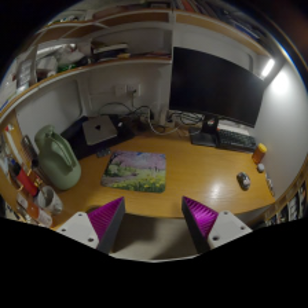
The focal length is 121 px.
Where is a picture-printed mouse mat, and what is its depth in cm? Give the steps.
Position in the image: (138, 170)
Endpoints: (104, 169), (166, 173)
Apparent span = sqrt((166 - 104)^2 + (173 - 169)^2) = 62 px
Real span: about 27.5 cm
Distance = focal length * real span / apparent span = 121 * 27.5 / 62 = 53.7 cm
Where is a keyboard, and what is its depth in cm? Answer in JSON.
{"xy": [227, 134], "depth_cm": 66.3}
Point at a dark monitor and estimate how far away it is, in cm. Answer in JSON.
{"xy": [213, 83], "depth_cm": 44.7}
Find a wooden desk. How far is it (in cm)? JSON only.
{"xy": [193, 176], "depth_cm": 50.6}
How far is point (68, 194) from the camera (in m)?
0.390
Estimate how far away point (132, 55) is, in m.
0.419
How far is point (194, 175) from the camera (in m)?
0.512
